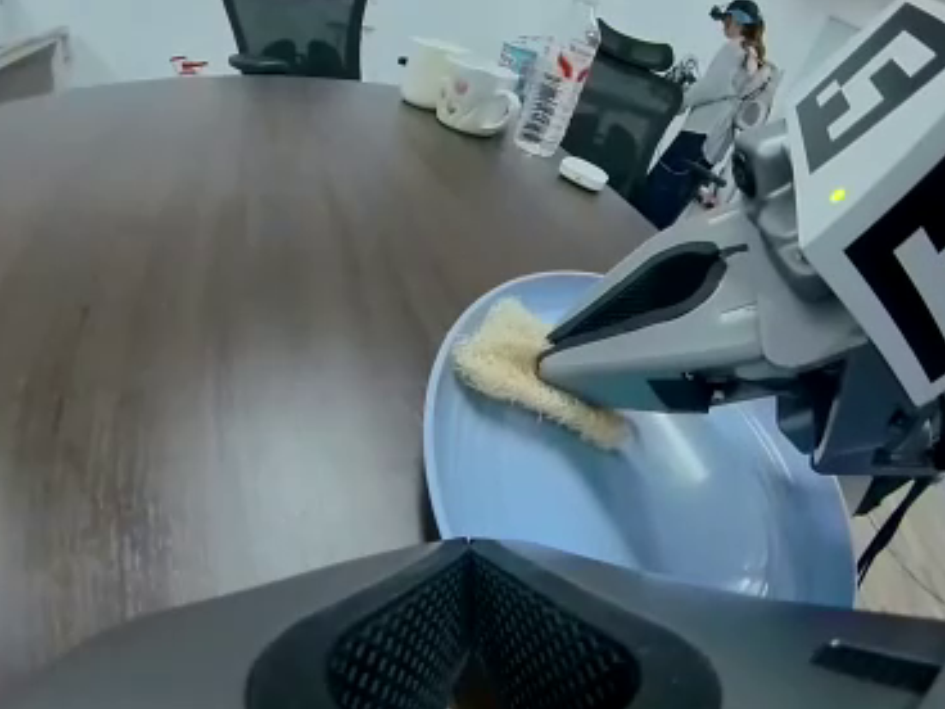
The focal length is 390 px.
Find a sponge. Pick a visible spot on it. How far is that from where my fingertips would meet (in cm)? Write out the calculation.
Where the fingertips would meet: at (491, 535), depth ≈ 11.0 cm
Sponge: at (535, 381), depth ≈ 17.9 cm
Ahead = object depth − fingertip depth = 17.9 − 11.0 = 6.9 cm
Right of the fingertips ≈ 2.5 cm
Down from the fingertips ≈ -4.2 cm
Straight-line distance = √(ahead² + right² + down²) = √(6.9² + 2.5² + (-4.2)²) = 8.5 cm
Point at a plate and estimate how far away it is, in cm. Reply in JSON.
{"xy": [666, 479], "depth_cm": 18.5}
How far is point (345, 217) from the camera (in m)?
0.282
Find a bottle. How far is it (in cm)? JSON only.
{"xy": [535, 91], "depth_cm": 45.4}
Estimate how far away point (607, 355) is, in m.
0.147
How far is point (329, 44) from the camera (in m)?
1.153
